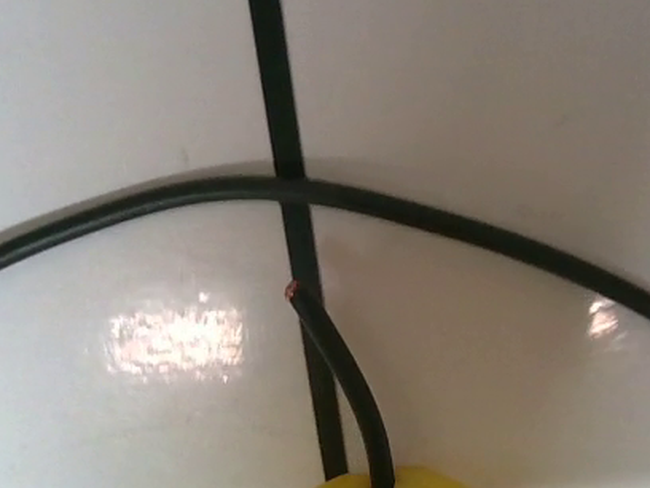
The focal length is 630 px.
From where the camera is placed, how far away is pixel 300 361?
0.299 feet

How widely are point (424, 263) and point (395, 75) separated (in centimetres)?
2.5

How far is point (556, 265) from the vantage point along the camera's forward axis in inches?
3.17

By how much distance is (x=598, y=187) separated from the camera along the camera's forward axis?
7.8cm

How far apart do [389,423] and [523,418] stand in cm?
2.0

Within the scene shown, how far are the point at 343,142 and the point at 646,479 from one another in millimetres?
68

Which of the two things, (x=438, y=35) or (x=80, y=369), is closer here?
(x=438, y=35)

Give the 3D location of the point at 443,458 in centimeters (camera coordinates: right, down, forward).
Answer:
(1.8, 3.3, 9.3)

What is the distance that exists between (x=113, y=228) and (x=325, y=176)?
30mm

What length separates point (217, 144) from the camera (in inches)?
3.25

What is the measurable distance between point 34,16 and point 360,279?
52 mm

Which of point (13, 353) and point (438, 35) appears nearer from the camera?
point (438, 35)

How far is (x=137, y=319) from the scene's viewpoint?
0.302 feet

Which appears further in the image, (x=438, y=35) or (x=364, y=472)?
(x=364, y=472)

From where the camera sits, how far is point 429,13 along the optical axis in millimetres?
74

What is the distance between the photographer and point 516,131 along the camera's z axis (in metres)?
0.077

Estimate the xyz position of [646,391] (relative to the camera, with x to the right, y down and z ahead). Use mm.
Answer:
(46, 21, 86)

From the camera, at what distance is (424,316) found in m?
0.086

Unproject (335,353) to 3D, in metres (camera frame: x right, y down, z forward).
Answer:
(0.002, 0.015, 0.087)

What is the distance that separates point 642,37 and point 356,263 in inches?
1.75

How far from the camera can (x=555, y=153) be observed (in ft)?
0.254
